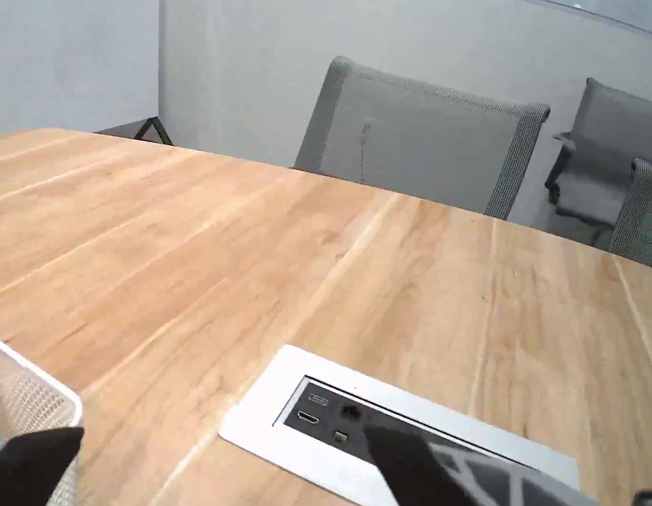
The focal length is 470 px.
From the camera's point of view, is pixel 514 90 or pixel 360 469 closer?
pixel 360 469

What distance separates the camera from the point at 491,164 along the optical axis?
0.902m

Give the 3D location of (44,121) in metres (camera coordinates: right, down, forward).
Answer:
(-1.266, -0.641, 1.950)

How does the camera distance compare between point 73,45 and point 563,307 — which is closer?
point 563,307

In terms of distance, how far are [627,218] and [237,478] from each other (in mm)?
773

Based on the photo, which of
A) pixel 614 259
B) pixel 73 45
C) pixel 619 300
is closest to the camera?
pixel 619 300

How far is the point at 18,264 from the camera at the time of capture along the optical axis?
1.418ft

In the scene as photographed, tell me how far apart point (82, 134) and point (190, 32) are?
2016mm

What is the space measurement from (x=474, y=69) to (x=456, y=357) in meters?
2.137

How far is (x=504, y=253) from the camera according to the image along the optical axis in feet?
2.234

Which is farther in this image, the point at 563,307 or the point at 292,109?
the point at 292,109

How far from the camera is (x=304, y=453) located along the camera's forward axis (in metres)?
0.302

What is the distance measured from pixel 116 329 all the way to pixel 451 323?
329 mm

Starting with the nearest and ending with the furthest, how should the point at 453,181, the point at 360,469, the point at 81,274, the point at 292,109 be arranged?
the point at 360,469 → the point at 81,274 → the point at 453,181 → the point at 292,109

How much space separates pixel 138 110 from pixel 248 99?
631 mm

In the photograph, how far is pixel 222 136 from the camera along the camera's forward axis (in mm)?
2777

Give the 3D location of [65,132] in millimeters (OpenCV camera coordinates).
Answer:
(-519, -261, 878)

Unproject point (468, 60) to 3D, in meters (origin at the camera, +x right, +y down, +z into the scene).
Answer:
(0.665, -0.885, 2.264)

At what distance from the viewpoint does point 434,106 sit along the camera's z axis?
3.089ft

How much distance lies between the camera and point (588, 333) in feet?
1.727

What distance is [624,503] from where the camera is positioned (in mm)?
320

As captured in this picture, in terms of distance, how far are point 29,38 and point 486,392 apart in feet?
7.165

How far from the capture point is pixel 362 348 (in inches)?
16.63
